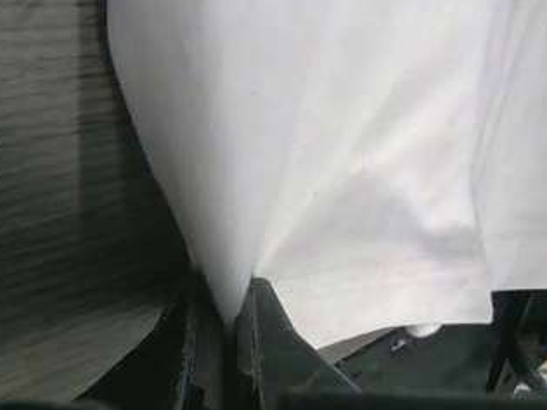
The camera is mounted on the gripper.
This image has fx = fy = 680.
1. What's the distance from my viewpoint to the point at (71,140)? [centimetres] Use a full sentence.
In this image, the depth of the point at (71,140) is roughly 11.3 cm.
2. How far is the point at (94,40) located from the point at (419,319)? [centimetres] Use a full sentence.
A straight line from the point at (94,40) to the point at (419,319) would be 12.0 cm long.
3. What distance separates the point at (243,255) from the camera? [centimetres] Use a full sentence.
From the viewpoint of this photo, the point at (243,255) is 13.9 cm away.
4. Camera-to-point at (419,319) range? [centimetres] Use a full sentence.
The point at (419,319) appears at a camera distance of 18.8 cm.
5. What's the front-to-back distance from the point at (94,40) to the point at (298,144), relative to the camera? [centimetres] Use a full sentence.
How much farther the point at (298,144) is than the point at (94,40) from the camera: 3.7 cm.
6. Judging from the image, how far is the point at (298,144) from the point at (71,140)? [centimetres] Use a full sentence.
The straight-line distance between the point at (298,144) and the point at (71,140) is 5.1 cm.
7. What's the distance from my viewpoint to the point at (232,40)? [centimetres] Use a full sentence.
The distance from the camera to the point at (232,40) is 12.2 cm.
